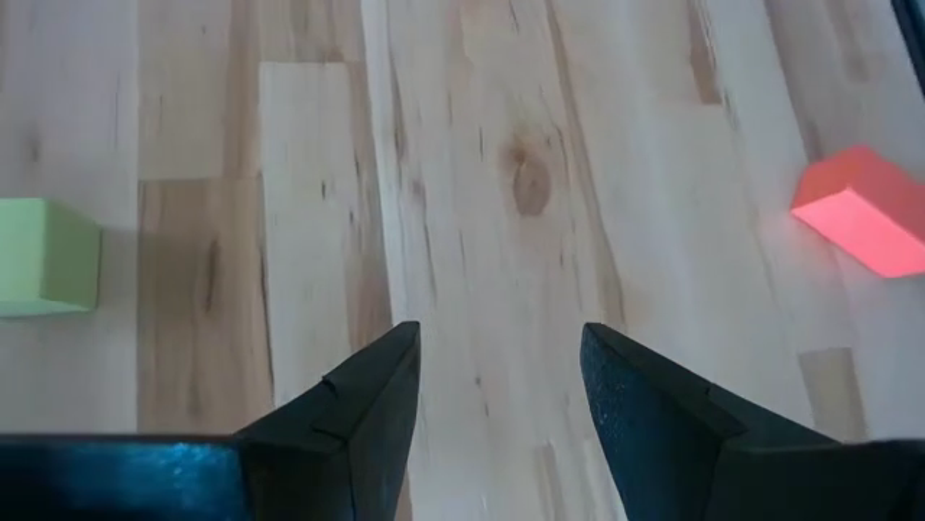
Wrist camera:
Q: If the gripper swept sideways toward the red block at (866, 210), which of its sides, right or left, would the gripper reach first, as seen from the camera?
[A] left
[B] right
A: A
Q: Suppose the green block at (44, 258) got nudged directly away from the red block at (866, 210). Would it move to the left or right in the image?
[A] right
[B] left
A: B
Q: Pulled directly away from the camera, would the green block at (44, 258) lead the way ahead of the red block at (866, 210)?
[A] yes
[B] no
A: B
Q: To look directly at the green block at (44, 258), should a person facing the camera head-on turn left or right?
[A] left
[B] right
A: B
